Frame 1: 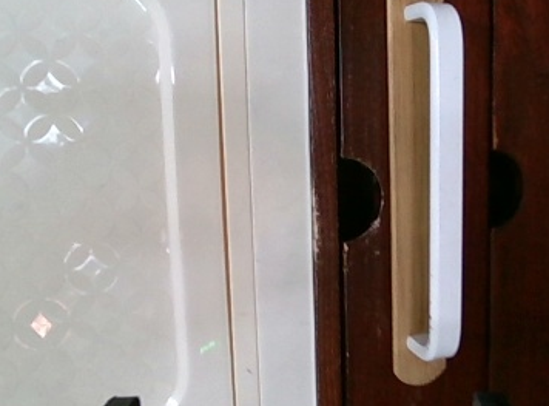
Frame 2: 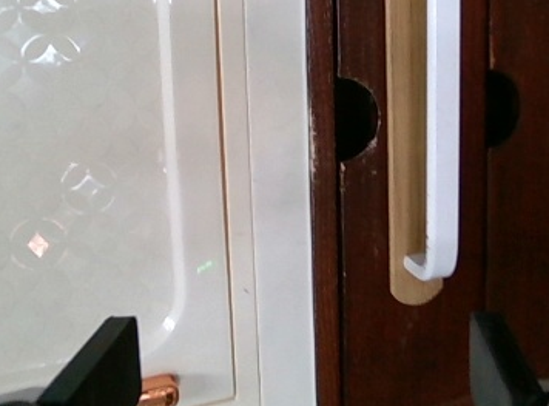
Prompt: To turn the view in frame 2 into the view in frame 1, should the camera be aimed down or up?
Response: up

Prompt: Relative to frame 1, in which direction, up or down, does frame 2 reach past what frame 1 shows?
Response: down

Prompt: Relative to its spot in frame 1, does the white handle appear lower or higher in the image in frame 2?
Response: higher

